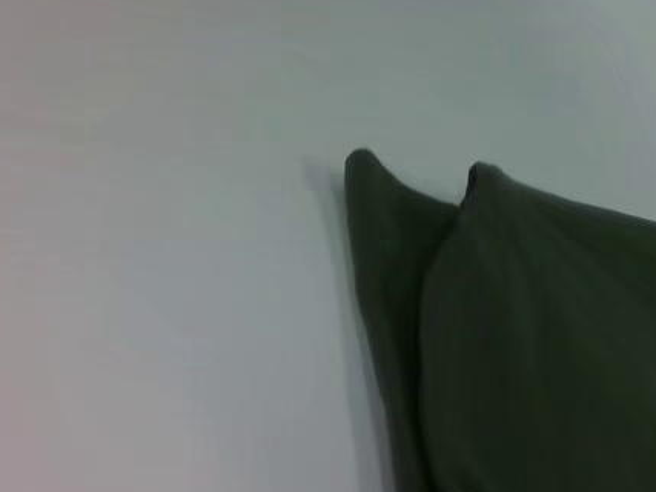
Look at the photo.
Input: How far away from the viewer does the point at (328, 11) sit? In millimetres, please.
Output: 487 millimetres from the camera.
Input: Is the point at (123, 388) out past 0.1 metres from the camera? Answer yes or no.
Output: Yes
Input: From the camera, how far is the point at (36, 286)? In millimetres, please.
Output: Estimated at 261 millimetres.
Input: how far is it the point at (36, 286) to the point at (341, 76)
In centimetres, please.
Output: 21.5 centimetres
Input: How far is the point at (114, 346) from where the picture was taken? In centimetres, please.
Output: The depth is 25.5 centimetres.
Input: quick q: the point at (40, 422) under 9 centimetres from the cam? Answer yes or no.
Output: No
